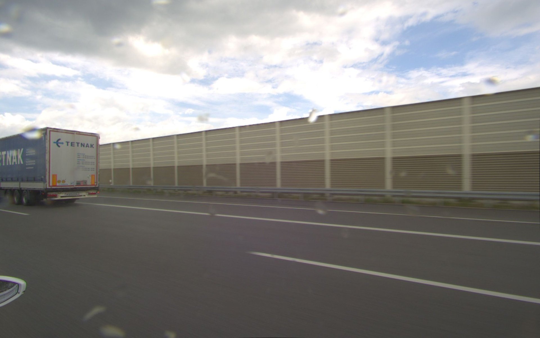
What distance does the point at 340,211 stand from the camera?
12.0 m

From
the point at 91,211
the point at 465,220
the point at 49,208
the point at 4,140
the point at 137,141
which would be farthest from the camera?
the point at 137,141

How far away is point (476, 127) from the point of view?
15013 mm

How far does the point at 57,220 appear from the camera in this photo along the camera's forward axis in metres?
9.83

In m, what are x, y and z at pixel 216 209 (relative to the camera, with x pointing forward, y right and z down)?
(12.90, -2.53, 1.59)

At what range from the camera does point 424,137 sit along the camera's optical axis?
16.3 metres

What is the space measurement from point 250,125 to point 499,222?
1759cm

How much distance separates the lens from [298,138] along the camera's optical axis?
20701mm

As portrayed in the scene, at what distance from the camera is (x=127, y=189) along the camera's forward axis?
30967mm

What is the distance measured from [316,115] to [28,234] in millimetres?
16711

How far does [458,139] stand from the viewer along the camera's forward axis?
15.4 meters

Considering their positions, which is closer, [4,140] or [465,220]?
[465,220]

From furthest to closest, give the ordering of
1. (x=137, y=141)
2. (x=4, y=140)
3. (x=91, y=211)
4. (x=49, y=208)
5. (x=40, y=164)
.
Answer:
(x=137, y=141) → (x=4, y=140) → (x=40, y=164) → (x=49, y=208) → (x=91, y=211)

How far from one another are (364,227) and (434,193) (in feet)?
28.0

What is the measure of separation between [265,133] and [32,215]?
1524 centimetres

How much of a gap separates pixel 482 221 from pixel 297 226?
641 cm

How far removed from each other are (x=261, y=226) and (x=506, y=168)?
13823 mm

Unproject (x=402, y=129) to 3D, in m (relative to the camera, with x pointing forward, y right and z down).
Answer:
(16.94, 8.13, -2.62)

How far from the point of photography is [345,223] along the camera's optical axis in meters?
8.95

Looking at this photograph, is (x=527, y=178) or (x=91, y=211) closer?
(x=91, y=211)

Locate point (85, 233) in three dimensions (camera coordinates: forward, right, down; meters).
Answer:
(7.58, -5.08, 1.55)

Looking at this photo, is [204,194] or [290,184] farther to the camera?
[204,194]

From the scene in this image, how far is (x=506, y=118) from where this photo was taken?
14.3 metres
